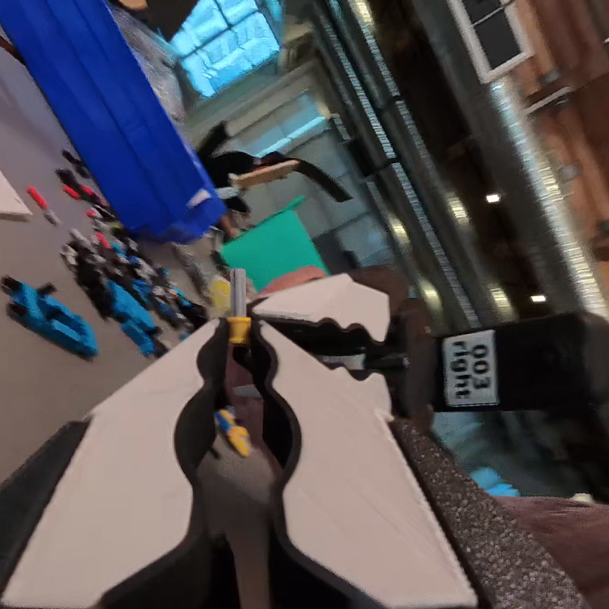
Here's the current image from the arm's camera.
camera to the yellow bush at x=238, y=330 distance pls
13.8 cm
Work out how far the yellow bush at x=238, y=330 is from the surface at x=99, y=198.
39.8 cm
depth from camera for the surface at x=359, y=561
6.6 cm
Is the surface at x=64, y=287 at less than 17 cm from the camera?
No
